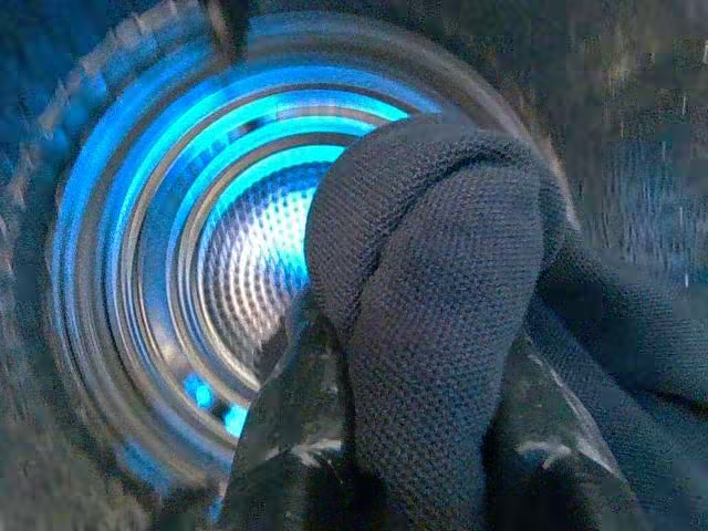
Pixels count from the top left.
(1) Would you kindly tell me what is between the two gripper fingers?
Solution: A folded piece of dark grey fabric is between the two gripper fingers.
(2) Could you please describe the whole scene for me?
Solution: A gripper with two dark fingers is holding a bunched piece of dark grey textured fabric. Behind it is a round, shiny object with concentric rings and a patterned centre, lit by bright blue light. The surroundings are dark and blurry.
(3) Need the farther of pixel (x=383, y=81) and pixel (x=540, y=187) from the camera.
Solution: Pixel (x=383, y=81)
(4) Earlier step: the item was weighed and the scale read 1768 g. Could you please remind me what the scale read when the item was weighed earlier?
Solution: The scale read 1768 g.
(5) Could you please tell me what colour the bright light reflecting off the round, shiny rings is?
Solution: The light reflecting off the rings is bright blue.
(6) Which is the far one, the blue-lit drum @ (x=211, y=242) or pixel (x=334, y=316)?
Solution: The blue-lit drum @ (x=211, y=242)
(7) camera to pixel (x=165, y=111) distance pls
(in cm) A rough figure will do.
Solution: 49 centimetres
